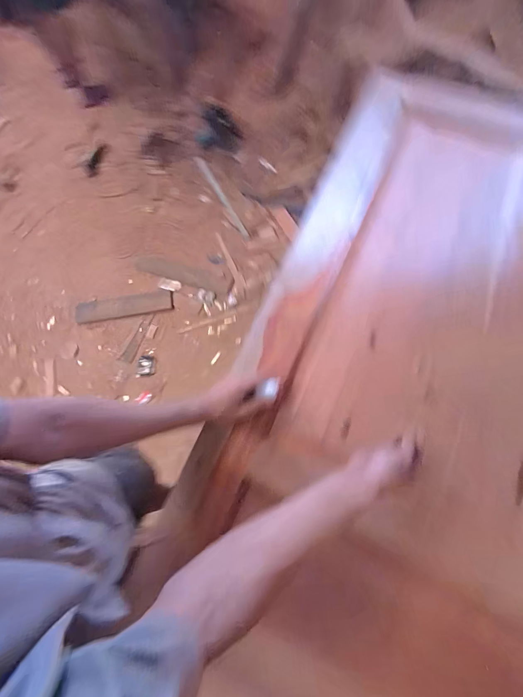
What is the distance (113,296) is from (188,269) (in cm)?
44.8

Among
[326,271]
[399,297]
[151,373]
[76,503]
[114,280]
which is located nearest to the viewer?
[76,503]

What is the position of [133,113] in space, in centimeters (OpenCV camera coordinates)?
(-88.7, -163.2, 211.8)

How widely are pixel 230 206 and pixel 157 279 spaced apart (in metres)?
0.646

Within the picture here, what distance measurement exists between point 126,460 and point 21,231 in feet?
6.830

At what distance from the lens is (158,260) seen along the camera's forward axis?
5.914 ft

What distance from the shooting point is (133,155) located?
2.024 m

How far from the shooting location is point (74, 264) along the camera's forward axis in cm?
193.4

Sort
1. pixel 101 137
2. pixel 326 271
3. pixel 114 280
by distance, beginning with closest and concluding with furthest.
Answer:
pixel 326 271, pixel 114 280, pixel 101 137

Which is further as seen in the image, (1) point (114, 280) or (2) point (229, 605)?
(1) point (114, 280)

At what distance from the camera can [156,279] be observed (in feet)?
5.659

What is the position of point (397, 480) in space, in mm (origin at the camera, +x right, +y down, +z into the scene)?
(181, 176, 408)

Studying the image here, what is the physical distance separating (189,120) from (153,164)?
15.66 inches

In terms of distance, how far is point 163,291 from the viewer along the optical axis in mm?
1671

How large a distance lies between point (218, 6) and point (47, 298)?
6.106ft

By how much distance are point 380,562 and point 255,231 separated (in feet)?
5.545

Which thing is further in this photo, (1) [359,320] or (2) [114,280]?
(2) [114,280]

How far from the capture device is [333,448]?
0.528m

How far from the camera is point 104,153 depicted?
2.053 metres

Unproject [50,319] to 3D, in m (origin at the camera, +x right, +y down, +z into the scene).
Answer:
(-1.201, -0.167, 1.737)

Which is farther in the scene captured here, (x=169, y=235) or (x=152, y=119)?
(x=152, y=119)

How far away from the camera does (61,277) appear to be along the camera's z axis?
1.876 metres

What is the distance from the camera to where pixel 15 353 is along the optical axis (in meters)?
1.644
